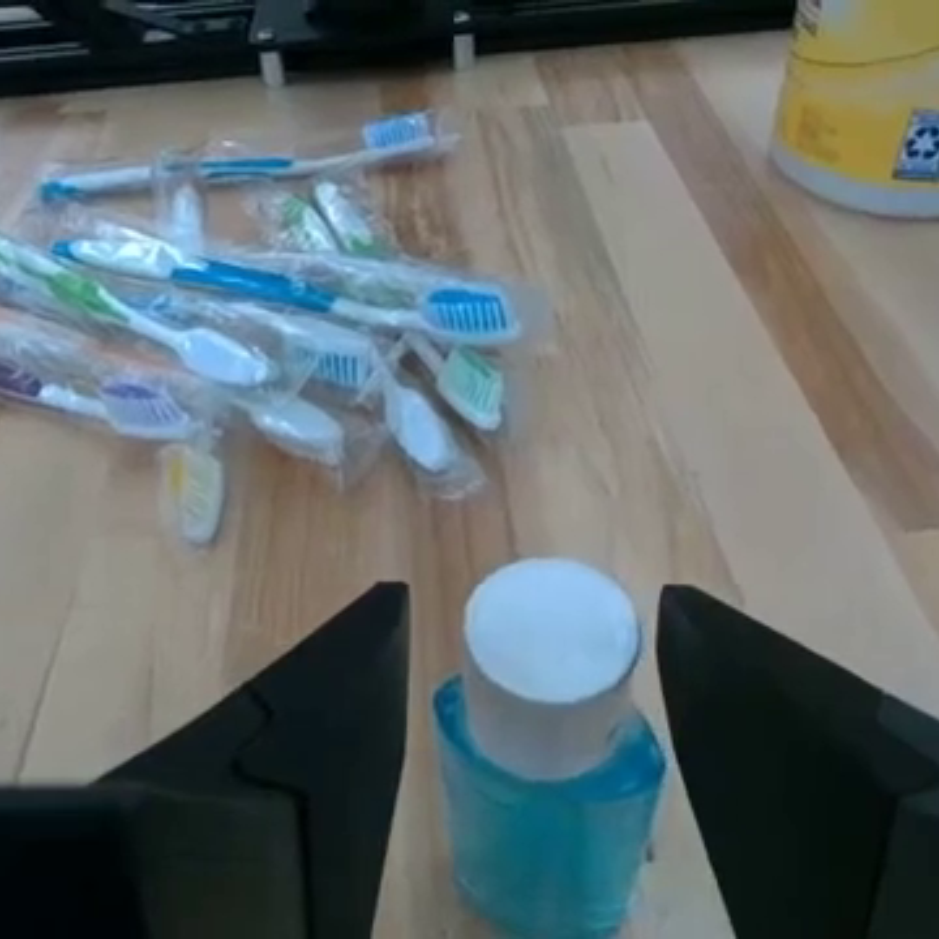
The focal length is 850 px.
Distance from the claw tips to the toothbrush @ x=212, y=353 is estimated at 0.172m.
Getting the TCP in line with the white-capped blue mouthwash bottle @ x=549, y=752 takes 0.002m to the right and 0.017m down.
